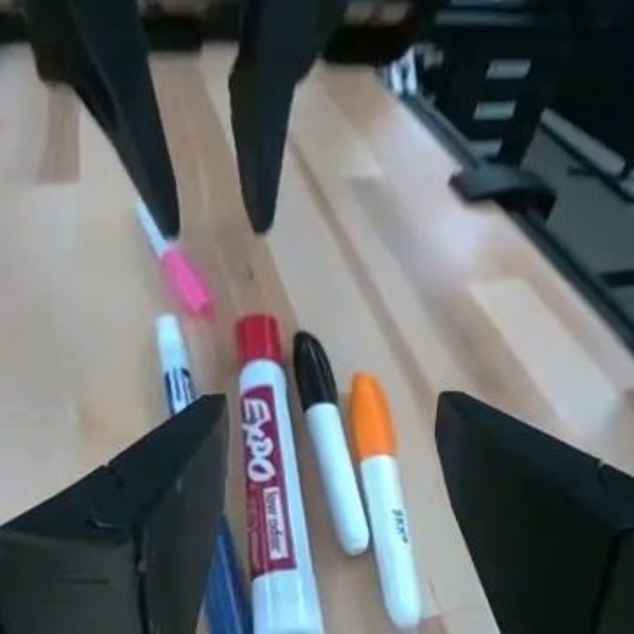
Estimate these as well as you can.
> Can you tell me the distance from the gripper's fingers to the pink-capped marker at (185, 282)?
15.0 cm
